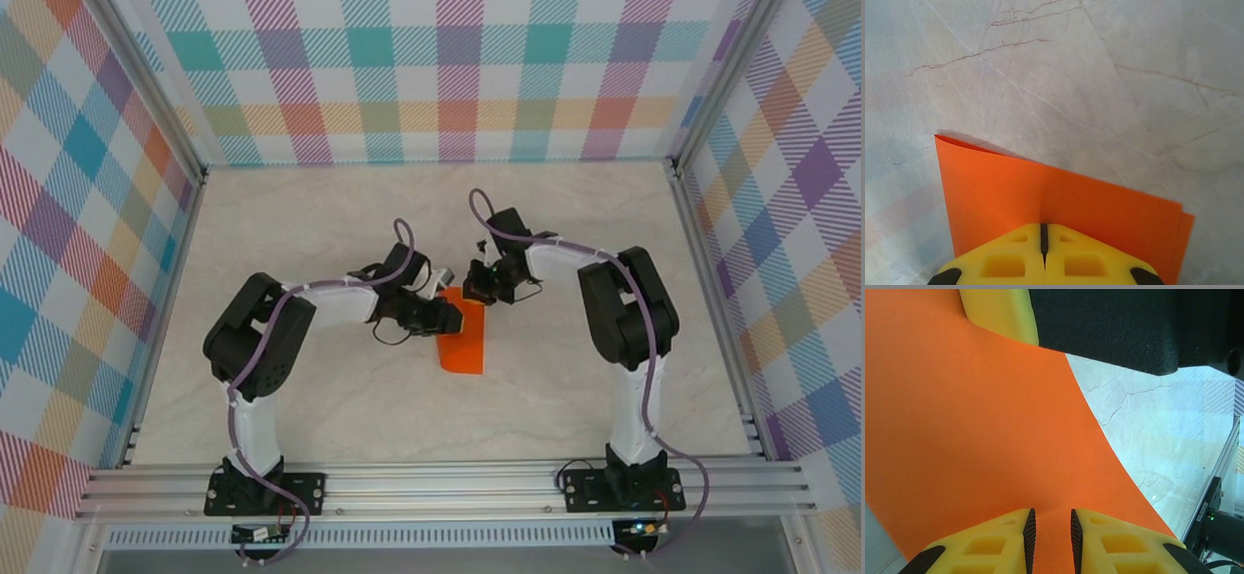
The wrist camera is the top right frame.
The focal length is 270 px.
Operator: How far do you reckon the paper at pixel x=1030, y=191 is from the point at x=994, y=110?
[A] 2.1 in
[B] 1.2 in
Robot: [B]
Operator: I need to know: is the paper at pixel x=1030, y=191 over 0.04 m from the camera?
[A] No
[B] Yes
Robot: [B]
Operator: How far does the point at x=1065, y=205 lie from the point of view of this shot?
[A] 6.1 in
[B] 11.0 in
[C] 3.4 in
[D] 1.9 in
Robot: [C]
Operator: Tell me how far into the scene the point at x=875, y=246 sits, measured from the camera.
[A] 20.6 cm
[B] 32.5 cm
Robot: [A]
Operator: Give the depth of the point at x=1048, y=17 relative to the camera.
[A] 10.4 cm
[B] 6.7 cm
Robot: [B]
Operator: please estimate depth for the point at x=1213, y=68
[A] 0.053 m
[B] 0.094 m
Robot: [A]
